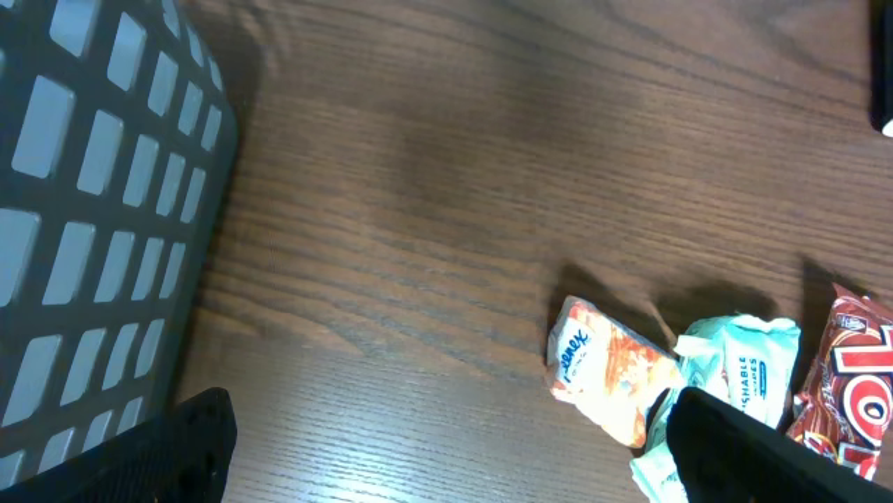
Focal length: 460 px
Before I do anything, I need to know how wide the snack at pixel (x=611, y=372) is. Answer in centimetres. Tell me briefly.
Side to side, the width of the snack at pixel (x=611, y=372) is about 5.8 centimetres.
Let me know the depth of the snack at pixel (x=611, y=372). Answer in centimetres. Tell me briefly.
The snack at pixel (x=611, y=372) lies at roughly 21.8 centimetres from the camera.
